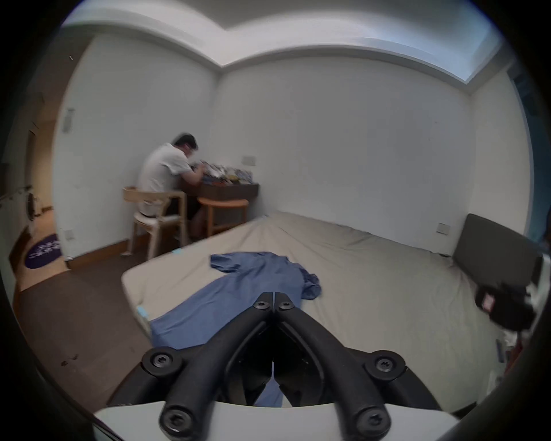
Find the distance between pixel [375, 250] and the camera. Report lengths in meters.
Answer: Around 1.013 meters
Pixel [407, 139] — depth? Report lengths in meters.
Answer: Around 1.025 meters
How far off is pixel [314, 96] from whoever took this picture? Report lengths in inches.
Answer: Around 50.1 inches
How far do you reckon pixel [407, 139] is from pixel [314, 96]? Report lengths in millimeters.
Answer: Around 976 millimeters
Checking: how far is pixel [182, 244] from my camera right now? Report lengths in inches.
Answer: Around 48.0 inches
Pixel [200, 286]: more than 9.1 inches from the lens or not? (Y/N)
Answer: Y
